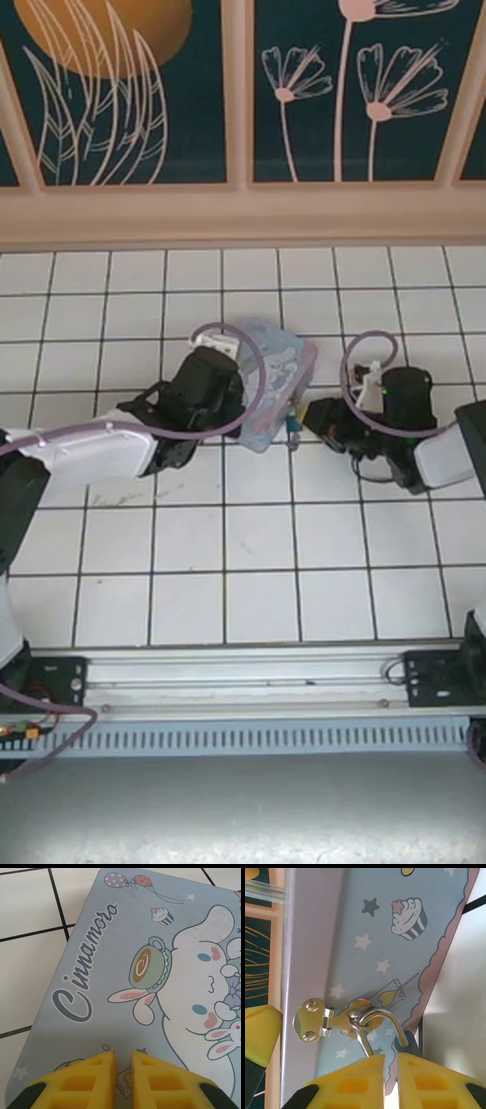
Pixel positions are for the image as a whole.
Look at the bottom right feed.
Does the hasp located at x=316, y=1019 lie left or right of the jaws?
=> left
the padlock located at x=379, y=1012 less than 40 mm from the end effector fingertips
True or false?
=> true
